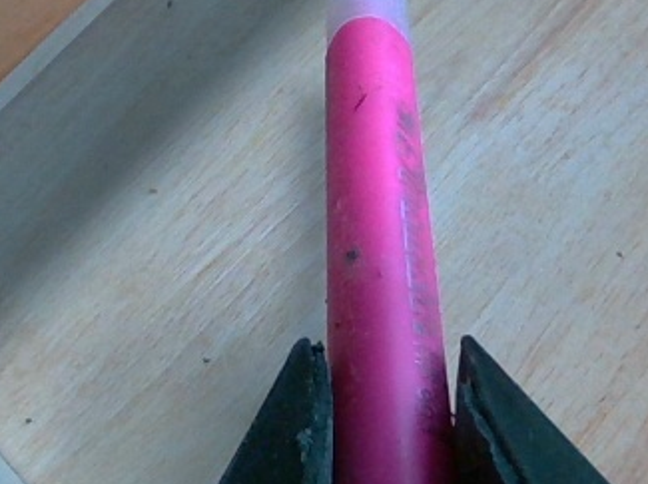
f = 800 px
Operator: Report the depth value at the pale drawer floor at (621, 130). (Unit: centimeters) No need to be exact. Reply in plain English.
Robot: From the lens, the pale drawer floor at (621, 130) is about 22cm away.
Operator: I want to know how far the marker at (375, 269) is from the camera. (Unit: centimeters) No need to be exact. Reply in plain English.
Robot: The marker at (375, 269) sits 11cm from the camera.
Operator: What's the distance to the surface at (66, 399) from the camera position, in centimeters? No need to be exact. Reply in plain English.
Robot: The distance between the lens and the surface at (66, 399) is 22cm.
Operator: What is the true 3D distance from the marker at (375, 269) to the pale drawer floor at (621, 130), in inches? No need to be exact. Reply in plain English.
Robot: The distance separating the marker at (375, 269) and the pale drawer floor at (621, 130) is roughly 6in.
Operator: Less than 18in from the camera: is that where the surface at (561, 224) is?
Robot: yes
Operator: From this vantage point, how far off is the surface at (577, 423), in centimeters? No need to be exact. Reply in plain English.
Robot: From where the picture was taken, the surface at (577, 423) is about 19cm away.
